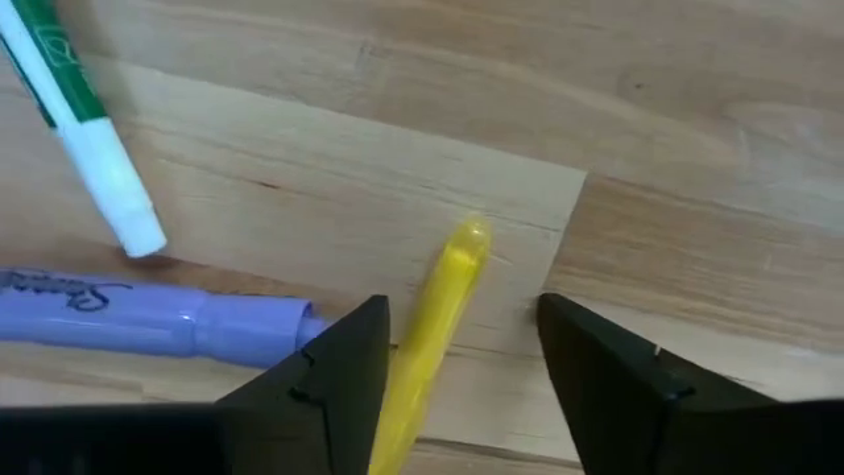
Fingers up or down in cam image for the green-capped white marker at (33, 37): up
the yellow marker at (417, 358) alignment move from the gripper axis: left by 0.013 m, down by 0.009 m
the purple marker at (92, 312) offset left or right of the gripper: left by 0.082 m
